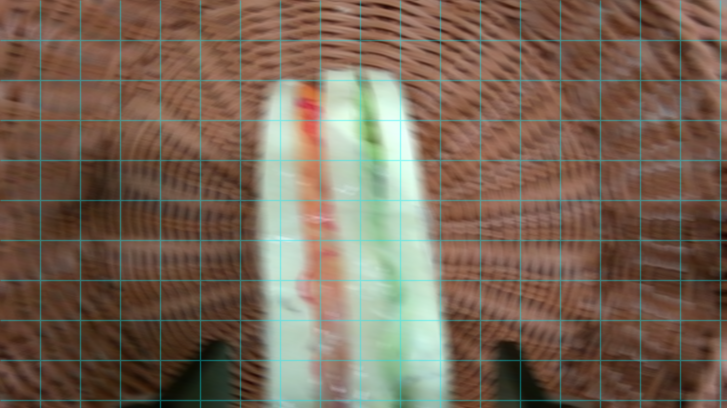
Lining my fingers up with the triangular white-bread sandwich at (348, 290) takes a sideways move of 0.2 cm to the left.
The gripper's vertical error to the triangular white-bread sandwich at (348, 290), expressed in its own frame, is 3.3 cm up.
